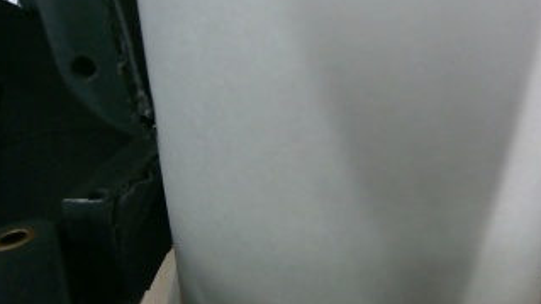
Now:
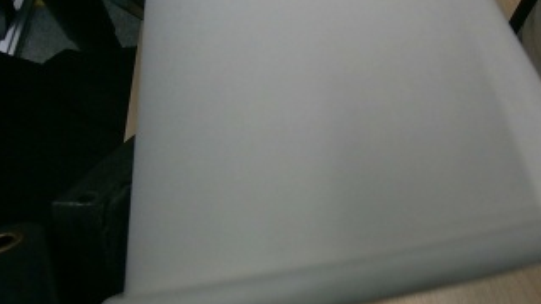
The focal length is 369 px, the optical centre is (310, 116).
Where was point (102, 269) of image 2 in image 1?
on the gripper
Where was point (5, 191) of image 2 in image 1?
[9, 164]
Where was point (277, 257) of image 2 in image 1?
out of view
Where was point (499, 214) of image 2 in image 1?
out of view
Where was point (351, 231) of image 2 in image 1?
out of view
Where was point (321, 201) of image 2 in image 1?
out of view
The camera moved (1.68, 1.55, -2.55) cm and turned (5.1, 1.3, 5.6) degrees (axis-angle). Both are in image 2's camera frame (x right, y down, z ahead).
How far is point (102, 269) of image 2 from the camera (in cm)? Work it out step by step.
In image 1: it moves with the camera, so can't triangulate
Depth by eye ≈ 6.0 cm
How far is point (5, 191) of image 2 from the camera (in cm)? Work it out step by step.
In image 1: (9, 164)
Lens distortion: small
Without the rotation = (9, 164) rotated by (-5.1, -1.3, -5.6) degrees = (-3, 230)
Parallax in y = 230 − 191 = 39 px
Pixels from centre = 230 − 116 = 114 px
Depth = (focal length × move down − pixels from centre × move ahead) ÷ parallax = (369 × 1.55 − 114 × (-2.55)) ÷ 39 = (571.95 − (-290.7)) ÷ 39 = 862.65 ÷ 39 = 22.1 cm
